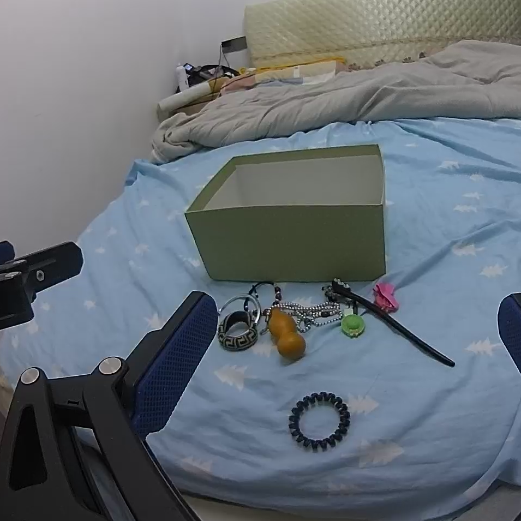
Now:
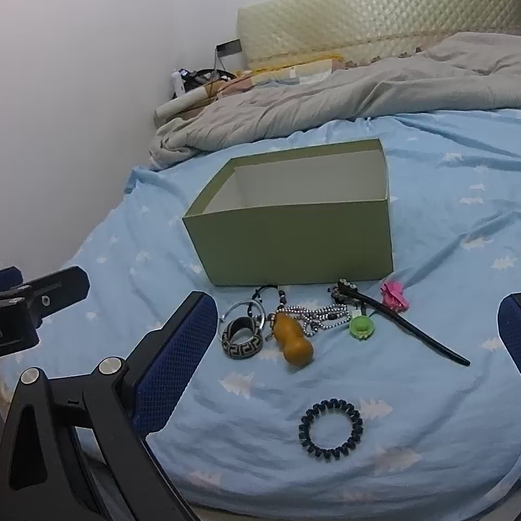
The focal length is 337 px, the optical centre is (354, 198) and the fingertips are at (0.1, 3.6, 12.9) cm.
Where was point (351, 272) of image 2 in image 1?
[345, 272]
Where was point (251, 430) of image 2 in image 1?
[243, 419]
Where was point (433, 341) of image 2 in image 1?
[421, 342]
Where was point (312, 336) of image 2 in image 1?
[305, 332]
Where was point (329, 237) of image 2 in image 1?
[326, 238]
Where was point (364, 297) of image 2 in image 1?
[357, 296]
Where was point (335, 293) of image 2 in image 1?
[329, 291]
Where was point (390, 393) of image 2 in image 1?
[377, 390]
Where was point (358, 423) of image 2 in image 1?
[345, 416]
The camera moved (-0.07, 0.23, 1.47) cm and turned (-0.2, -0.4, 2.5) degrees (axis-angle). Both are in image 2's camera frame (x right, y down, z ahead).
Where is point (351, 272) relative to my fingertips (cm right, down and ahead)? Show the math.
Same point in image 1: (345, 272)
Lens distortion: small
With the camera's turn undone = (345, 272) rotated by (0.2, 0.4, -2.5) degrees = (351, 271)
Disparity in y = 271 - 272 = -1 px, too small to triangulate
Depth by eye ≈ 38.4 cm
Right of the camera ≈ -0.3 cm
Down from the camera ≈ 8.6 cm
From the fingertips = (right, down, depth) - fingertips = (-0.3, 8.6, 38.4) - (0.1, 3.6, 12.9) = (-0.4, 5.0, 25.5) cm
Would closing now pinch that exact spot? no
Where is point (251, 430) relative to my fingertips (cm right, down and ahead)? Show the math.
Same point in image 1: (243, 419)
Lens distortion: too large to triangulate
Depth by eye ≈ 23.3 cm
Right of the camera ≈ -9.0 cm
Down from the camera ≈ 20.3 cm
From the fingertips = (right, down, depth) - fingertips = (-9.0, 20.3, 23.3) - (0.1, 3.6, 12.9) = (-9.1, 16.7, 10.4) cm
Would closing now pinch that exact spot? no
